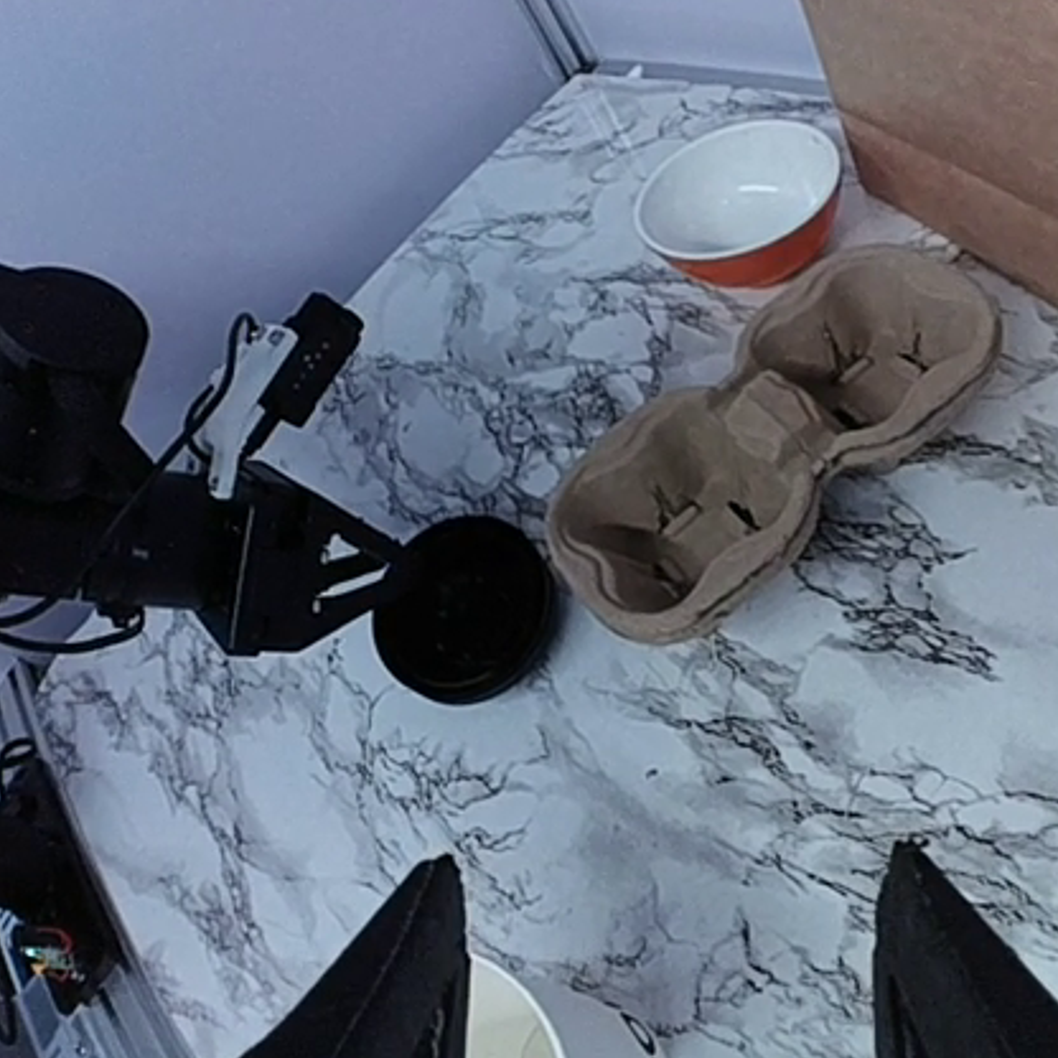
What's the actual width across the black lid at <464, 632>?
(1) 3.6 centimetres
(2) 7.7 centimetres
(3) 16.7 centimetres
(4) 1.6 centimetres

2

From the camera, how far is the paper cup at <560, 1038>?
(1) 12.9 centimetres
(2) 20.4 centimetres
(3) 32.2 centimetres

2

Could you estimate how far the black lid at <464, 632> is from the camera?
(1) 60.4 centimetres
(2) 27.4 centimetres
(3) 40.7 centimetres

3

